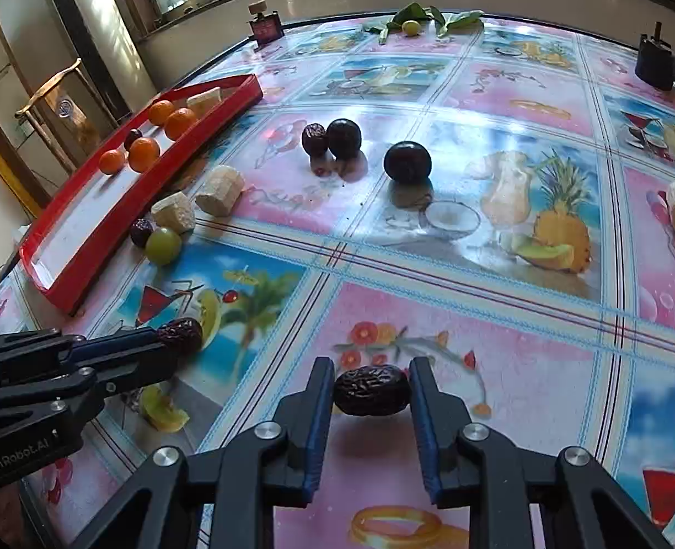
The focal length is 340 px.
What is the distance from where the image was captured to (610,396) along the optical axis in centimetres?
9.7

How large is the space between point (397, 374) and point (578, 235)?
124mm

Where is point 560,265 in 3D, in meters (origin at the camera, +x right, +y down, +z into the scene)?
(0.107, -0.005, 0.138)

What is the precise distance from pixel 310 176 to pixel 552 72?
282mm

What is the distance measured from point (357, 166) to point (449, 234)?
0.275ft

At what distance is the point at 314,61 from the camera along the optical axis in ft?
1.235

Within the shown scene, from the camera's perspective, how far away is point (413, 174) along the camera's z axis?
183mm

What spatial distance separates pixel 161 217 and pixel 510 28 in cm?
50.3

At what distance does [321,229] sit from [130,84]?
200.5 centimetres

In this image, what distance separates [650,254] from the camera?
0.407 feet

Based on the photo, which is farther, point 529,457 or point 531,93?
point 531,93

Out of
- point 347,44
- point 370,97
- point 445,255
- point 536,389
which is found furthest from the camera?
point 347,44

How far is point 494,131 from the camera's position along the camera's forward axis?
0.208 meters

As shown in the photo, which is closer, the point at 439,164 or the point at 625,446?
the point at 625,446

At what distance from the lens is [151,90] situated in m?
1.587

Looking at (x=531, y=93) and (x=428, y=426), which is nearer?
(x=428, y=426)

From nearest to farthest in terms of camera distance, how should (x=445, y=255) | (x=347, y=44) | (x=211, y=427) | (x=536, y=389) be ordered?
(x=536, y=389)
(x=211, y=427)
(x=445, y=255)
(x=347, y=44)

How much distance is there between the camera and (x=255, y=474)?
63 millimetres

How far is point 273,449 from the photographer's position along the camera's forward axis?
0.072 metres

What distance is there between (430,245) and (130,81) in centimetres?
206.0

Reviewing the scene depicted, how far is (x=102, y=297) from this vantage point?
0.211m

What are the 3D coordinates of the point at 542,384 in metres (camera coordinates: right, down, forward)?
(0.080, 0.044, 0.111)

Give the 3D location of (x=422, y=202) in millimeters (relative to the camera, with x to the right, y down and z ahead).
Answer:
(47, -41, 183)
